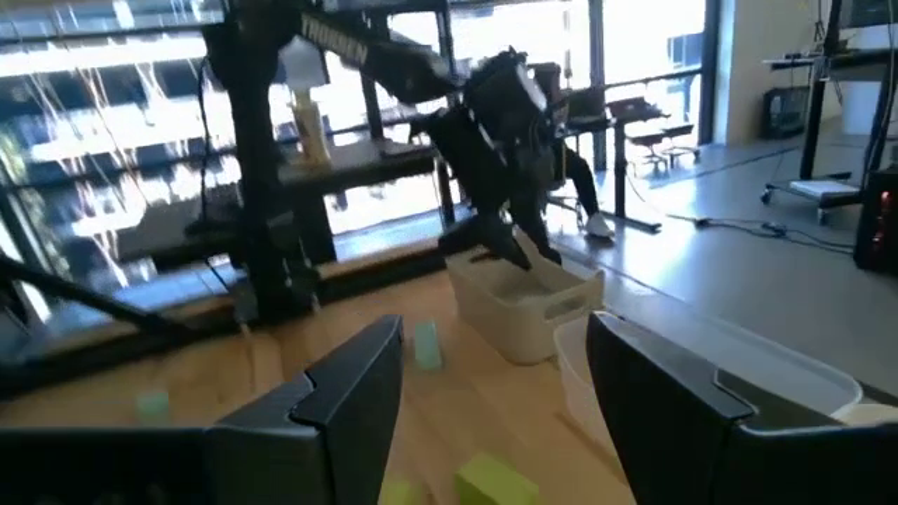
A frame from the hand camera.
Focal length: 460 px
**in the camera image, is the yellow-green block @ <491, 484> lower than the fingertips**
yes

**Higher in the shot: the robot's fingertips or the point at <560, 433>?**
the robot's fingertips

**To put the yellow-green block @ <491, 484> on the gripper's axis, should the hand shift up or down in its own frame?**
down

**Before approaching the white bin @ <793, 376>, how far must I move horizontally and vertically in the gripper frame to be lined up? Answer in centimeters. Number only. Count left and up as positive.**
(-25.6, -16.1)

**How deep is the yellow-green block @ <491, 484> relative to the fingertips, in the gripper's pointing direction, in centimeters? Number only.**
15.9

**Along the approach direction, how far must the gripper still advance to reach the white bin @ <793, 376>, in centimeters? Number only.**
20.5

